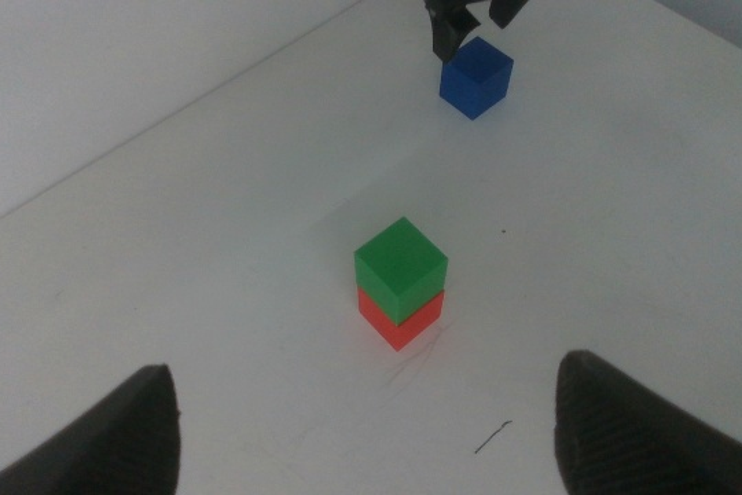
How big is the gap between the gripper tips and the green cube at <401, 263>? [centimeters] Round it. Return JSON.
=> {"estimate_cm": 32}
